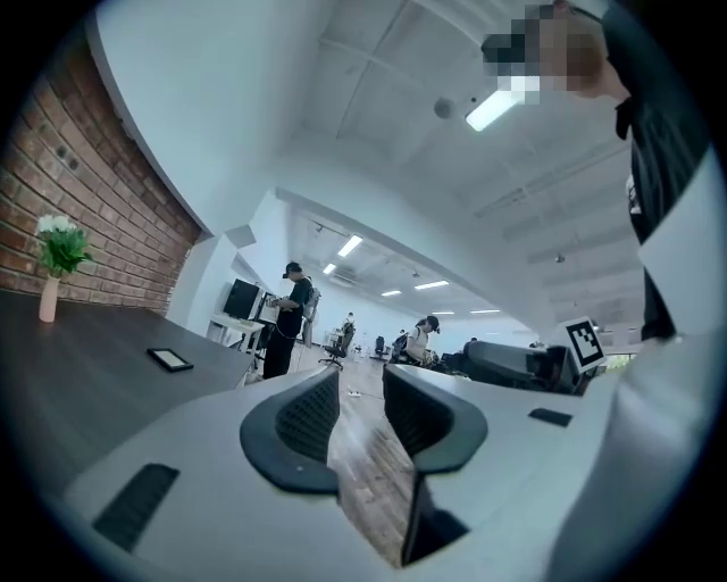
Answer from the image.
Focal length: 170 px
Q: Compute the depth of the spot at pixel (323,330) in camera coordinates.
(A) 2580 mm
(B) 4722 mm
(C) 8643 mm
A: B
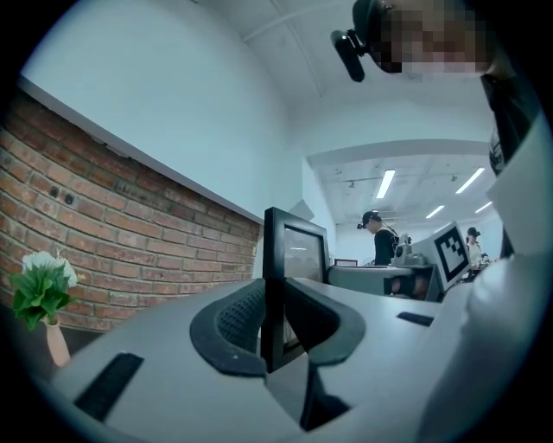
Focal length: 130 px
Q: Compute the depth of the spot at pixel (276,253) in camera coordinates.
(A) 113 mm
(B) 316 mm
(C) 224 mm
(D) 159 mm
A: A
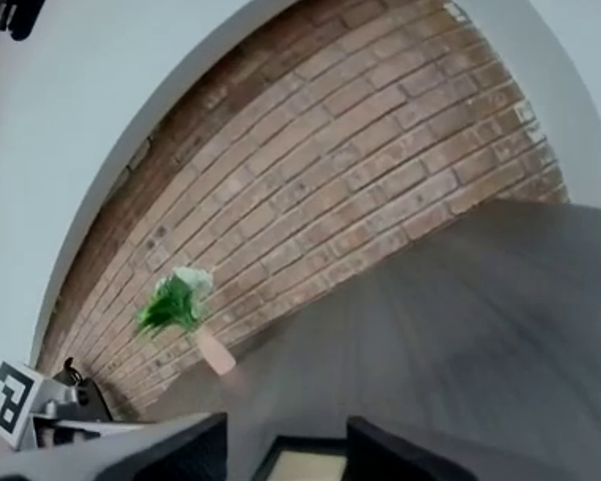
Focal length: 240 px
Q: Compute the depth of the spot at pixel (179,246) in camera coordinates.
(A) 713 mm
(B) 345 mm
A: A
